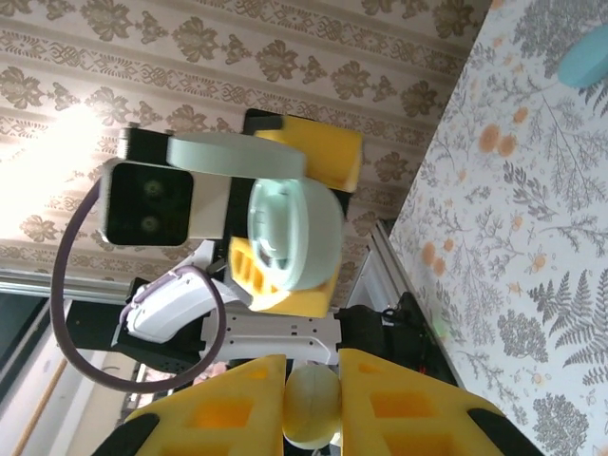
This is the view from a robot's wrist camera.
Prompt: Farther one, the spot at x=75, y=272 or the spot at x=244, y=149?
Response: spot at x=75, y=272

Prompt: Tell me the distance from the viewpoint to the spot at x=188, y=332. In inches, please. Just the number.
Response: 19.1

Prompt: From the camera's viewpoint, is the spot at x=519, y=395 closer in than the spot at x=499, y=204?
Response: Yes

